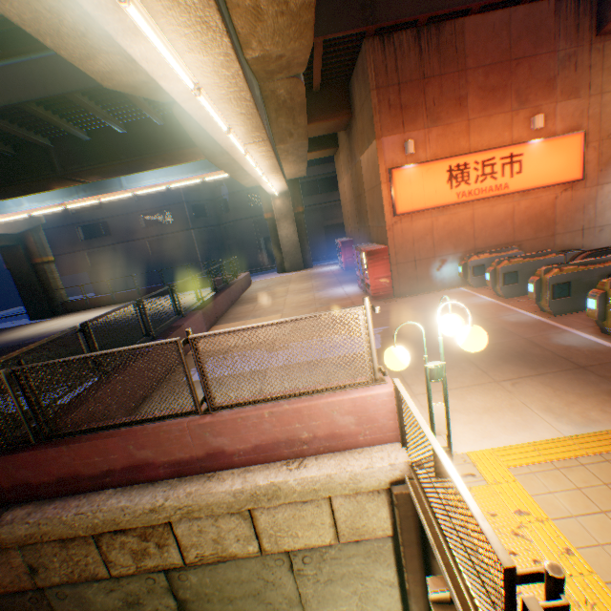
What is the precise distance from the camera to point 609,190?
36.7ft

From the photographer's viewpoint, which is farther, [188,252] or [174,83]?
[188,252]

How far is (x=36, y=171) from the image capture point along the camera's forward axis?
14.2 metres

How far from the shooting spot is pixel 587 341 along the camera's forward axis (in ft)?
20.6

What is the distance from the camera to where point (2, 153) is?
13969mm

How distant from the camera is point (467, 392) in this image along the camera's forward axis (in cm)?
538

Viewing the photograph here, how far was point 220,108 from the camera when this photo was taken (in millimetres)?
6844

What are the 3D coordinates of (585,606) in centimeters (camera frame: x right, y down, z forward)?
(223, 240, 243)

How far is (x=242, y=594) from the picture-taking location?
496 cm

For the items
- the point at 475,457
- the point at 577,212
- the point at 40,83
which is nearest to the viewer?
the point at 475,457

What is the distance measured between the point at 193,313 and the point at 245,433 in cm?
818

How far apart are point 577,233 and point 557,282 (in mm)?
6085

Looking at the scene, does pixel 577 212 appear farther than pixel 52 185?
No

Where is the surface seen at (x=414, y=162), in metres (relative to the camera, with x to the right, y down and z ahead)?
(3.91, -5.10, 10.91)

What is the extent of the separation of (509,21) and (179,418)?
1479cm

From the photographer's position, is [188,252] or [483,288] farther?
[188,252]

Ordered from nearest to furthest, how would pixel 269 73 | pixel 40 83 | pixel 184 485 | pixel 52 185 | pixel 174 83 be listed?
pixel 184 485
pixel 174 83
pixel 269 73
pixel 40 83
pixel 52 185

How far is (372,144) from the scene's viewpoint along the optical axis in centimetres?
1119

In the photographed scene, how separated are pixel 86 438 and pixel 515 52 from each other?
15540mm

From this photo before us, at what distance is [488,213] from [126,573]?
13.9m

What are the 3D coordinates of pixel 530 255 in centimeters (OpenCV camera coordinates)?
(700, -156, 951)

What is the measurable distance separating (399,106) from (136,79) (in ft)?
27.0

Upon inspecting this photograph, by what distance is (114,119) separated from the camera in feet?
42.5
